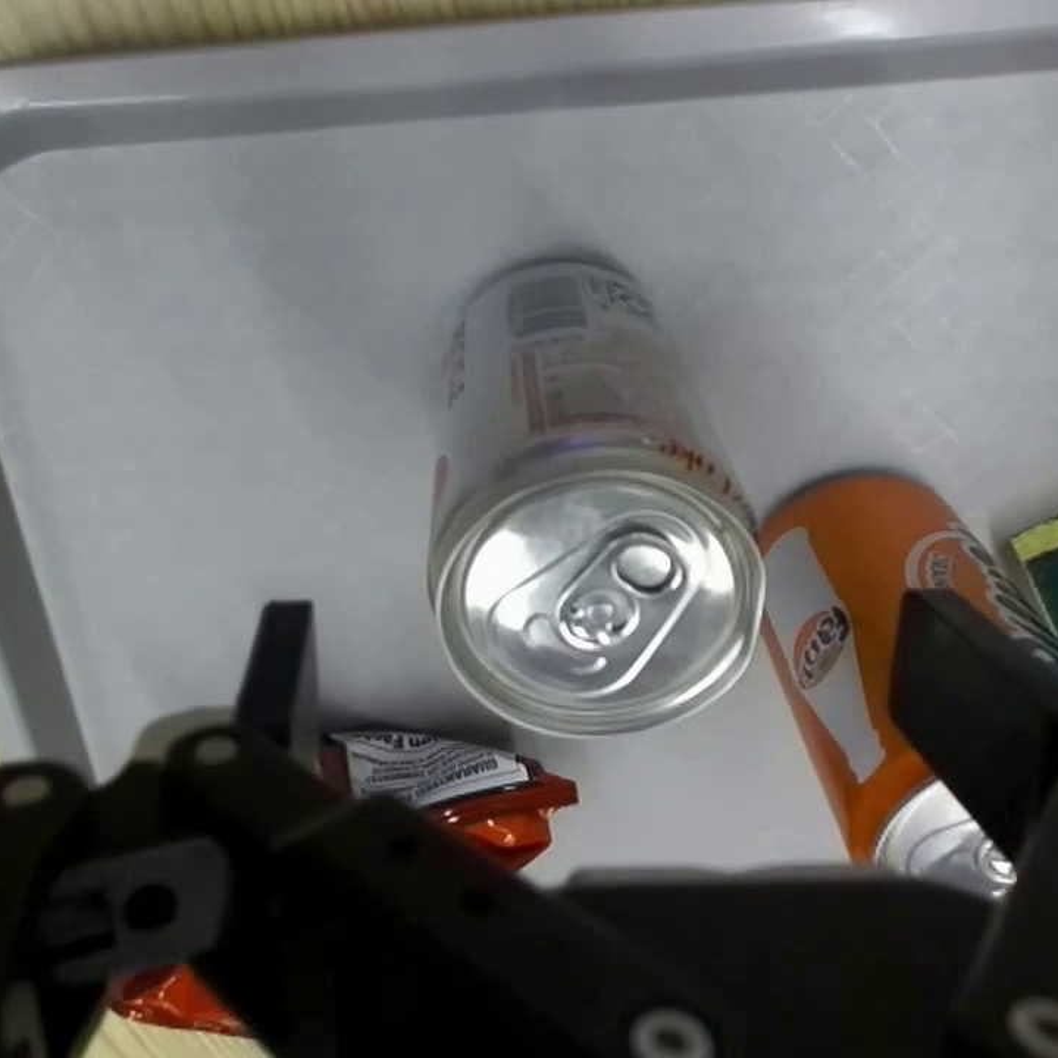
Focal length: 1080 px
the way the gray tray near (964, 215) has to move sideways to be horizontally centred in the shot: left.
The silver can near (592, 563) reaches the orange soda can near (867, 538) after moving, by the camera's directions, 3.0 inches right, 0.1 inches up and 3.0 inches forward.
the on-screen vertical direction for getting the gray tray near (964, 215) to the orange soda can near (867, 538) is down
